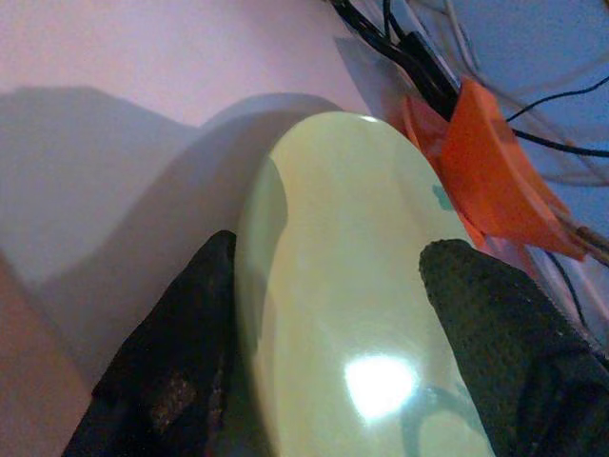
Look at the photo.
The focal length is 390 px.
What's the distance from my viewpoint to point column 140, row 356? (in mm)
62mm
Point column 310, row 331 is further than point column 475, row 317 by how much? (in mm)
38mm
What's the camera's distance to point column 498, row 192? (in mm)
263mm
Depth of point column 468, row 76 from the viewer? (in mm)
456mm
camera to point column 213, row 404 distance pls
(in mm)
66mm
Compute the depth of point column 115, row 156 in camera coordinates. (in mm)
104mm
